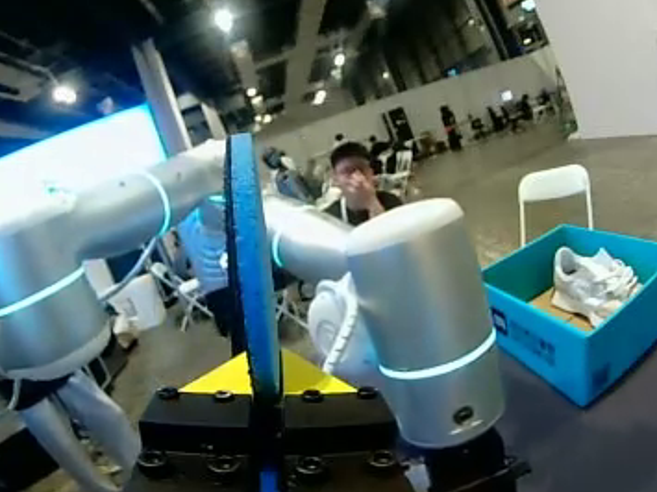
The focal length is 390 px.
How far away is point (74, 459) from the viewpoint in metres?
1.299

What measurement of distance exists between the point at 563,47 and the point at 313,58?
177.47 inches

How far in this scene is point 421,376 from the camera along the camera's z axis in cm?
26.7

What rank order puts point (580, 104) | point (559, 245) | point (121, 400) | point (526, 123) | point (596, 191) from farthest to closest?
1. point (526, 123)
2. point (580, 104)
3. point (596, 191)
4. point (121, 400)
5. point (559, 245)

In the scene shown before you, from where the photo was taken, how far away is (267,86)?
21.681ft

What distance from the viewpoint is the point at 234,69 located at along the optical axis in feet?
20.915

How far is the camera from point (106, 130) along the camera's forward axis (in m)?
1.625

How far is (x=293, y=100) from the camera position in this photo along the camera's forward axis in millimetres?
6827

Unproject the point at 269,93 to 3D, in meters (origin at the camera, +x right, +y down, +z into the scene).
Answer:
(-1.034, -2.774, 6.646)

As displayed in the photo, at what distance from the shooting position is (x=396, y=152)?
700.2cm

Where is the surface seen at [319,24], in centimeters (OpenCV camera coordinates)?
(-6.1, -413.5, 649.9)

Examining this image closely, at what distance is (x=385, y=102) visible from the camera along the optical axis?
7006 millimetres

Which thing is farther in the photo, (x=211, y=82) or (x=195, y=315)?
(x=211, y=82)

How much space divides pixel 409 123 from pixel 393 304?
7.538m

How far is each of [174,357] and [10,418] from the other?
1728 mm

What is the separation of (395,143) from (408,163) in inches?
25.46

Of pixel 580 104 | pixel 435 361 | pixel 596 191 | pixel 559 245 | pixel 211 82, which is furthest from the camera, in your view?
pixel 211 82

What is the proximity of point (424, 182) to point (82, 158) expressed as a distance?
18.166 ft

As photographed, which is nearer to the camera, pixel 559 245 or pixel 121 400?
pixel 559 245

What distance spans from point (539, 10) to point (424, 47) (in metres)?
2.792

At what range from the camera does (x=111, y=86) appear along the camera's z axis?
17.676 feet

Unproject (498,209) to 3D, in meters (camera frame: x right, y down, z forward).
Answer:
(1.899, -0.357, 4.025)

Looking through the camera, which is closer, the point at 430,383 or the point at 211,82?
the point at 430,383
